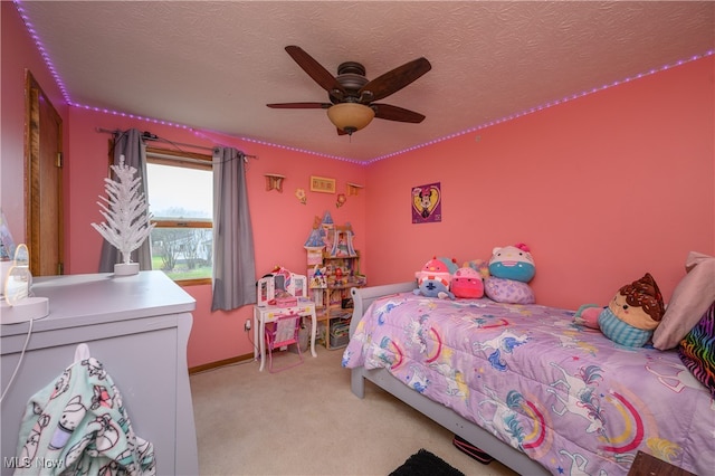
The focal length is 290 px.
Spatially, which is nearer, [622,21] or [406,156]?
[622,21]

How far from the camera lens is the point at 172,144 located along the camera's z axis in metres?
2.78

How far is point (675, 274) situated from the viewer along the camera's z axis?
1821 mm

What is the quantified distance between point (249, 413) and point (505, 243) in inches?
99.6

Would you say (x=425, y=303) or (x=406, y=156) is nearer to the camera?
(x=425, y=303)

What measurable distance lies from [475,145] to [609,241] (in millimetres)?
1362

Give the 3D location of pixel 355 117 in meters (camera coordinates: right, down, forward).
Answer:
(-0.01, -0.68, 1.65)

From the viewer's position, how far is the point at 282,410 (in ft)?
7.32

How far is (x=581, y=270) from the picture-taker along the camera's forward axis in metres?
2.20

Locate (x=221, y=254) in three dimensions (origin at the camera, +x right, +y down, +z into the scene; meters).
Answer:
(-1.38, 0.16, 2.98)

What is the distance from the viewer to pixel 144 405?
82cm

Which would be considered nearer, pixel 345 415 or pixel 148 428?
pixel 148 428

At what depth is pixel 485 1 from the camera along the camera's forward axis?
52.2 inches

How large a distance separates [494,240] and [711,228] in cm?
129

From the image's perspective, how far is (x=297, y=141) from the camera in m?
3.21

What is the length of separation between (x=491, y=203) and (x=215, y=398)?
2.94 m

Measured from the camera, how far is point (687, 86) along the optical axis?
1.76 metres

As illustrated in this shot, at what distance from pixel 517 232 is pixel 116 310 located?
2717 millimetres

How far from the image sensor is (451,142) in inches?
120

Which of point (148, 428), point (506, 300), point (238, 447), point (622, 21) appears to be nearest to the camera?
point (148, 428)

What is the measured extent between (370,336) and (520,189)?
179 centimetres

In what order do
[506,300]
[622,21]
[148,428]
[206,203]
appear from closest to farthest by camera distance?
[148,428] → [622,21] → [506,300] → [206,203]

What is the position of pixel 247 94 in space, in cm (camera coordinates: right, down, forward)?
(-82, -107, 218)
